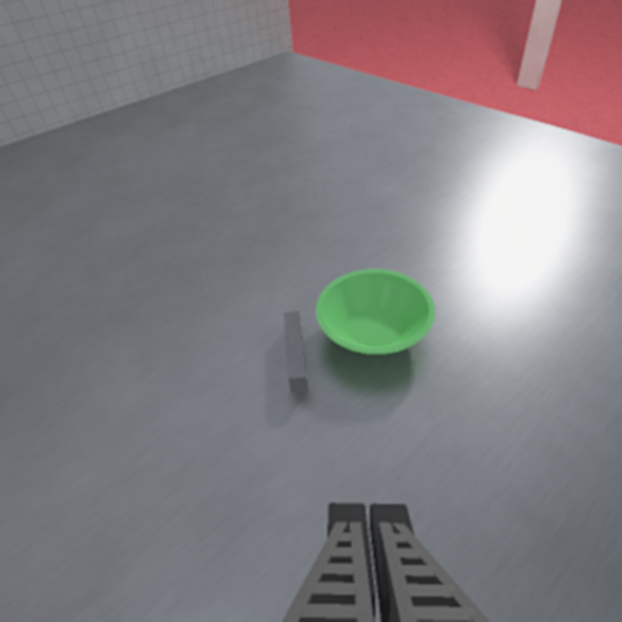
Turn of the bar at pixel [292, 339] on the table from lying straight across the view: 85 degrees
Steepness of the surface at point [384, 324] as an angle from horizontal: 0 degrees
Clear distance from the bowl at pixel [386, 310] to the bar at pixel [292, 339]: 1.5 cm
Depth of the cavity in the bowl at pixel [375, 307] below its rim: 2.1 cm
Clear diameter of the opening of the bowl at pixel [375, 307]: 7.8 cm
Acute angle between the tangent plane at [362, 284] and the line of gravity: 40 degrees
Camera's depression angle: 45 degrees
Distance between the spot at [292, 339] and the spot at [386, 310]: 8.2 cm
